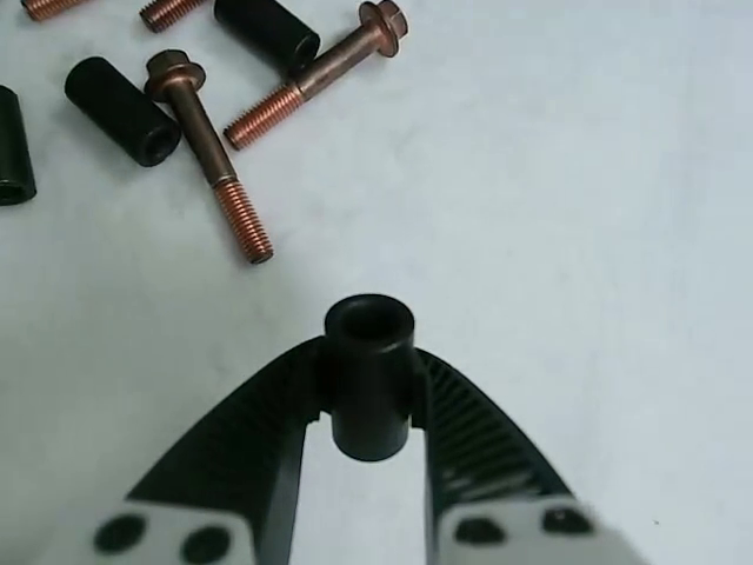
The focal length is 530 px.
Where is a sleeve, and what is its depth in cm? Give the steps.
Position in the image: (124, 111)
Opposite edges: (104, 130), (140, 91)
Size in the image = √((140 - 104)² + (130 - 91)²) = 53 px
True size ≈ 1.7 cm
Depth = focal length × true size / size in the image = 530 × 1.7 / 53 = 17.0 cm
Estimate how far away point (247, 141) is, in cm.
18.0
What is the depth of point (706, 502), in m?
0.181
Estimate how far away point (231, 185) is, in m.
0.171
